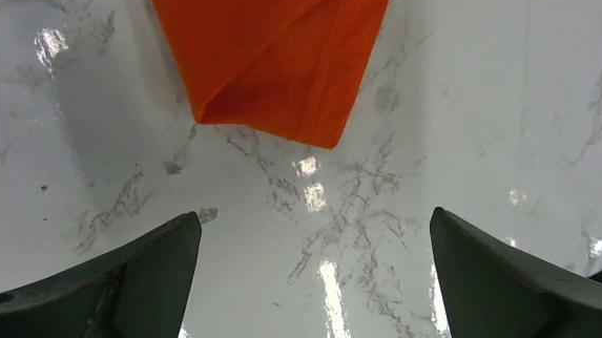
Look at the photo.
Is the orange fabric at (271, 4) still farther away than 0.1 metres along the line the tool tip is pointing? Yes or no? no
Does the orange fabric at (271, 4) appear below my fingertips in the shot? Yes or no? No.
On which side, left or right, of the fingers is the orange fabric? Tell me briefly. Going by the photo, left.
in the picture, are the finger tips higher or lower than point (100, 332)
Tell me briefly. In the picture, the finger tips appear higher than point (100, 332).
